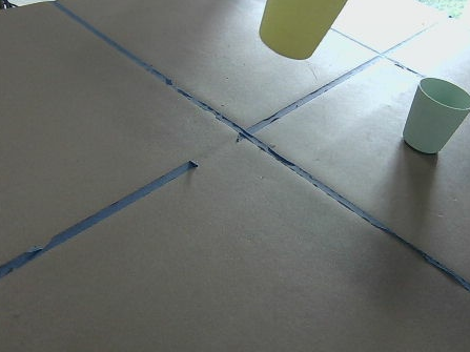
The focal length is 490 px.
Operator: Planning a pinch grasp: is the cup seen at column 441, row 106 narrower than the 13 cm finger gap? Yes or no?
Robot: yes
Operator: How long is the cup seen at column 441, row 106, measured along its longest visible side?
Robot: 10.3 cm end to end.
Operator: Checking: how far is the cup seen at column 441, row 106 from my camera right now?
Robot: The camera is 61.6 cm from the cup seen at column 441, row 106.
